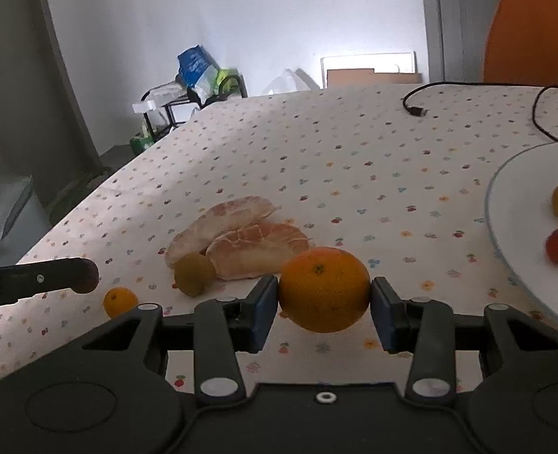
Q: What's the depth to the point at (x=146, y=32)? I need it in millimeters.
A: I'd say 1930 mm.
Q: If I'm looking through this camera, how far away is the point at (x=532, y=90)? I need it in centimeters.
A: Roughly 37.7 cm from the viewpoint.
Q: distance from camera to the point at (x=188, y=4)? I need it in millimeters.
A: The depth is 1722 mm.
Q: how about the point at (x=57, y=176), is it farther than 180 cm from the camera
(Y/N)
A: Y
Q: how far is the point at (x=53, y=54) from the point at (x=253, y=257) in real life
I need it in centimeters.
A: Around 267.8 cm, point to point.
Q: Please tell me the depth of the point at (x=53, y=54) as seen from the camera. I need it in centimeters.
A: Roughly 199.7 cm.
